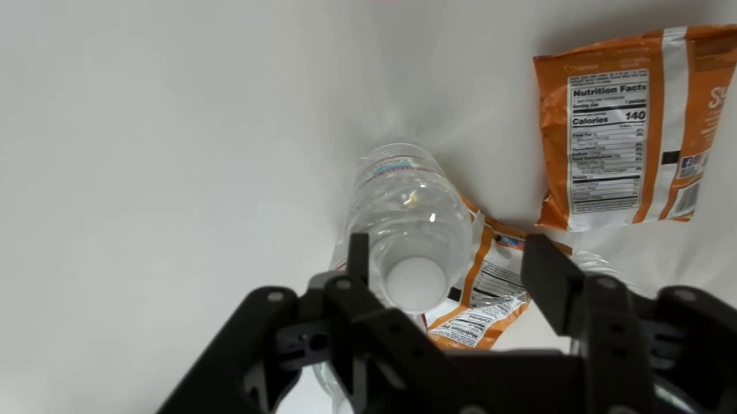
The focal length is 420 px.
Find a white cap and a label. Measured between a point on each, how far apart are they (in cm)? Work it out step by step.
White cap: pixel (416, 285), depth ≈ 16.7 cm
Label: pixel (607, 95), depth ≈ 30.1 cm
Difference in the image plane ≈ 18.7 cm
Depth difference = 30.1 − 16.7 = 13.4 cm
Straight-line distance = √(difference in the image plane² + depth difference²) = √(18.7² + 13.4²) = 23.0 cm
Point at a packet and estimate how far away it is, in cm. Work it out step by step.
Position in the image: (633, 89)
Edge pixels: (635, 36), (639, 222)
Apparent size = √((639 − 635)² + (222 − 36)²) = 186 px
Physical size ≈ 13.8 cm
Depth = focal length × physical size ÷ apparent size = 420 × 13.8 ÷ 186 = 31.2 cm
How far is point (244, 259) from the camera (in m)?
0.37
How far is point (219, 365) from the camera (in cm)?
8.9
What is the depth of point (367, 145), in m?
0.34
